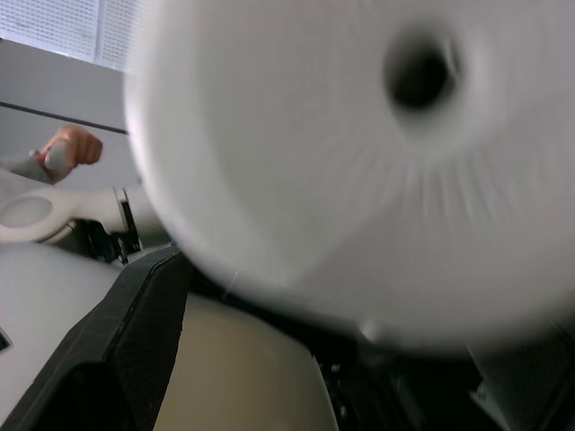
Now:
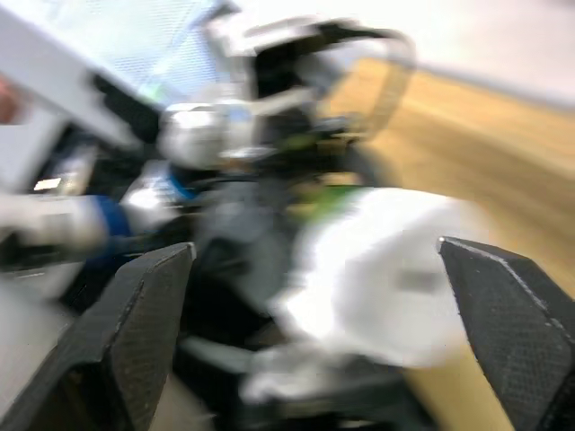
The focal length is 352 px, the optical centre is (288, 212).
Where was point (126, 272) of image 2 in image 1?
on the gripper
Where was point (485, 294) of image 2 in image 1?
on the gripper
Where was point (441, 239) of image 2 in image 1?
moved
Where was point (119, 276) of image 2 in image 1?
on the gripper
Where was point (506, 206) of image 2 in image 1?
out of view
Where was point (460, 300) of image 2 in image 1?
on the gripper
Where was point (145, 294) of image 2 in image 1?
on the gripper
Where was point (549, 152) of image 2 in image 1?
out of view
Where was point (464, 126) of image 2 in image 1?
out of view
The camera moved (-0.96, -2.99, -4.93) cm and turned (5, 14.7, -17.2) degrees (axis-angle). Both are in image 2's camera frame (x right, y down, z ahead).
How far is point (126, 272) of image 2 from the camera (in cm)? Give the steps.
Same point in image 1: it moves with the camera, so can't triangulate
Depth ~ 7.8 cm
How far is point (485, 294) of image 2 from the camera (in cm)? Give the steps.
Same point in image 1: it moves with the camera, so can't triangulate
Depth ~ 8.1 cm
